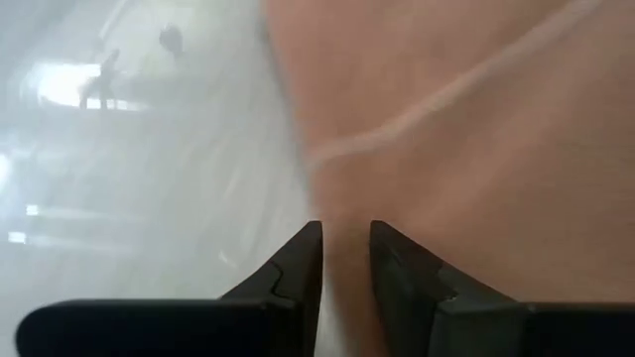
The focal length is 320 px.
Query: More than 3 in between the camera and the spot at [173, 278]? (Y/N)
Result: Y
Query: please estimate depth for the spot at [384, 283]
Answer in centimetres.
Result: Maybe 8.7 cm.
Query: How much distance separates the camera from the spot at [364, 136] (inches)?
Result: It's roughly 5.5 in from the lens.
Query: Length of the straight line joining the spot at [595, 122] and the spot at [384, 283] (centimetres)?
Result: Approximately 12.0 cm.
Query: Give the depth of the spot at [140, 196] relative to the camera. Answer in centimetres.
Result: I'd estimate 13.4 cm.
